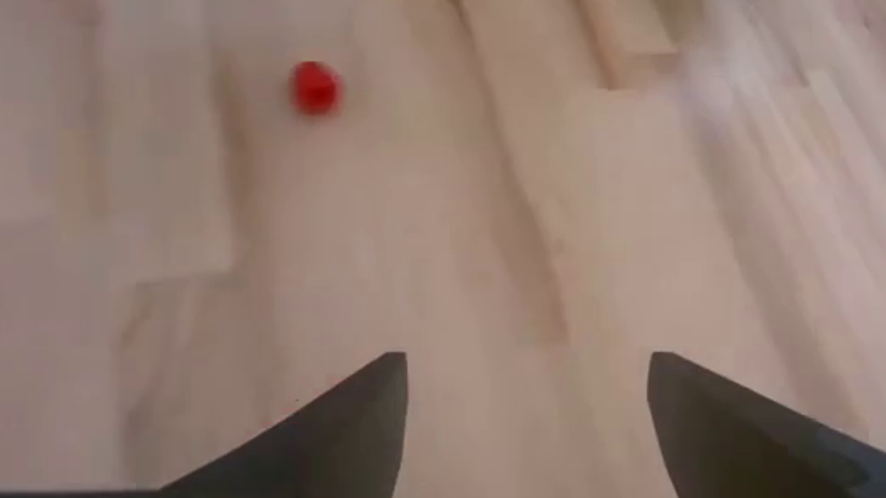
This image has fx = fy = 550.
To pick up the small red cherry located at (316, 84), how wide is it across? Maybe 2.2 centimetres.
Tell me the distance from the viewpoint to the small red cherry located at (316, 84). The camera is 25.5 centimetres from the small red cherry located at (316, 84).
